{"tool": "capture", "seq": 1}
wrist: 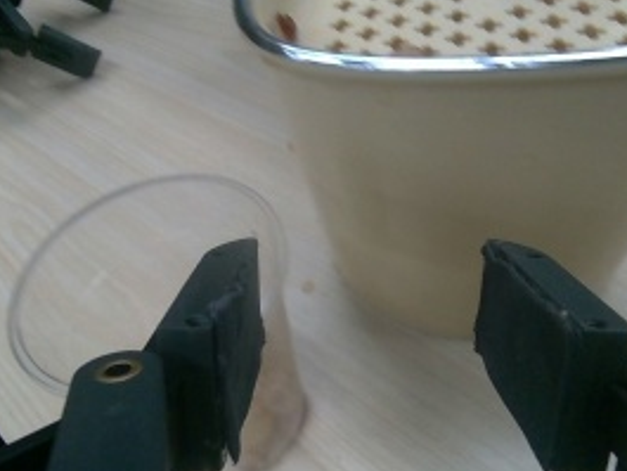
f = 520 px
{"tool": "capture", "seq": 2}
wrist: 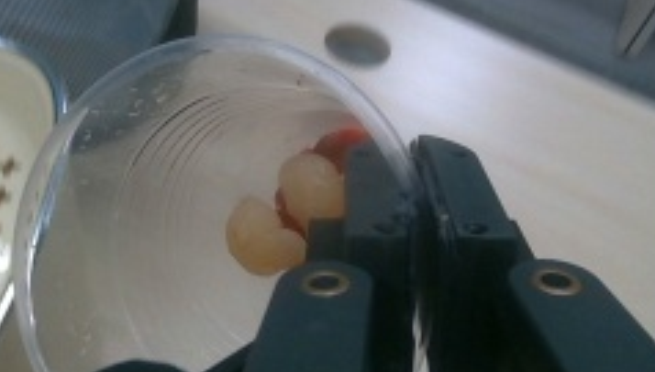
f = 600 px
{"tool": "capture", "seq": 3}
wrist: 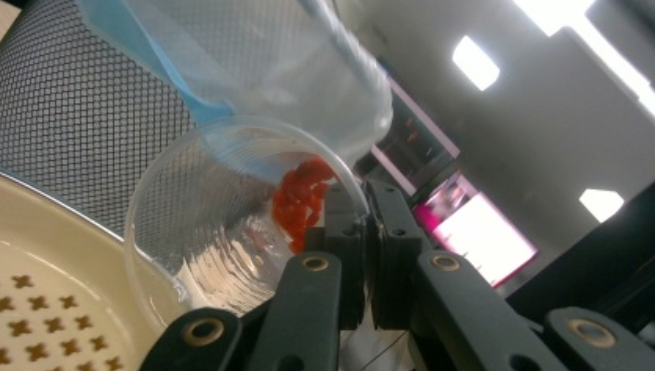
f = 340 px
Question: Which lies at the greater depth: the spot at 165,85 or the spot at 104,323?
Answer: the spot at 165,85

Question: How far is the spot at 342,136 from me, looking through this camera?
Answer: about 7.2 in

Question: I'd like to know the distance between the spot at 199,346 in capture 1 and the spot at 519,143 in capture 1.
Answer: about 3.6 in

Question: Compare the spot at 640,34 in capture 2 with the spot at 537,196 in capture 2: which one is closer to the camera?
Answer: the spot at 537,196 in capture 2

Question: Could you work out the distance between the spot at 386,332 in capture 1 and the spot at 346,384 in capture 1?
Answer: about 1.1 in

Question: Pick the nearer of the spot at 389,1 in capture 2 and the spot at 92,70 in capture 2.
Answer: the spot at 92,70 in capture 2

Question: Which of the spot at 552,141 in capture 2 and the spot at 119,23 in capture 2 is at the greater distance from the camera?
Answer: the spot at 552,141 in capture 2

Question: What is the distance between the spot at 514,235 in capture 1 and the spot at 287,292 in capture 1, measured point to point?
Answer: about 4.4 in

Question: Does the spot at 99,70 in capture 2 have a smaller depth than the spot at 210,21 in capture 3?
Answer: no

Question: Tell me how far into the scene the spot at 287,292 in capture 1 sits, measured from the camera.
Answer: about 9.2 in

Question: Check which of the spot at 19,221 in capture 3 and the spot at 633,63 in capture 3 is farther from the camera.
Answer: the spot at 633,63 in capture 3

